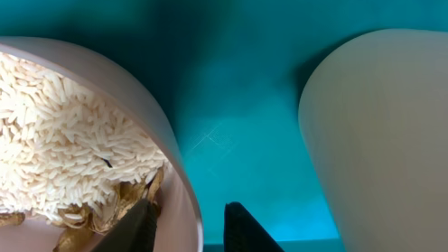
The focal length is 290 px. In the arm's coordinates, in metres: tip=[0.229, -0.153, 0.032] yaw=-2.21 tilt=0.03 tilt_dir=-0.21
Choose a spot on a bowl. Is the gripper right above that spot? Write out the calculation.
Bowl: pixel (12, 248)
Going straight down, the gripper lands at: (189, 150)
Offset right in the image ≈ -0.079 m
Offset up in the image ≈ -0.041 m
Image right, in the arm's axes = (cos(yaw), sin(yaw)) = (cos(-2.21), sin(-2.21)) = (-0.597, -0.803)
Image up, in the arm's axes = (-sin(yaw), cos(yaw)) = (0.803, -0.597)
Move = offset right × image right + offset up × image up = -0.079 × (-0.597, -0.803) + (-0.041) × (0.803, -0.597) = (0.014, 0.088) m
Target = tip + move = (0.229, -0.153) + (0.014, 0.088) = (0.243, -0.065) m
Length of the move = √(0.014² + 0.088²) = 0.089 m
Lined up (within 0.02 m)? 0.089 ≥ 0.02, so no
